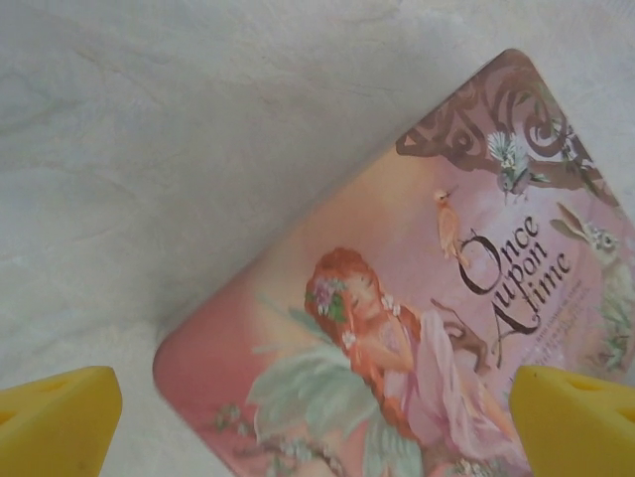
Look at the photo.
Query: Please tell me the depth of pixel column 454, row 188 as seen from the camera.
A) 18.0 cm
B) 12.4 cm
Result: A
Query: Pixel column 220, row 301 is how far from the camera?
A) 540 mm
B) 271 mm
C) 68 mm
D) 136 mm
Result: D
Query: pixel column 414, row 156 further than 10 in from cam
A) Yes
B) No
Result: B
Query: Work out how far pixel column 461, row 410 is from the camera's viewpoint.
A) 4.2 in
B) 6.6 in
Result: B
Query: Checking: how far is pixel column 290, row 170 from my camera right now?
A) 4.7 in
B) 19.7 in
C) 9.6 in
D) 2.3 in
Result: C
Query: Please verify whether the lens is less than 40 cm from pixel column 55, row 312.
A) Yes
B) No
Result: A
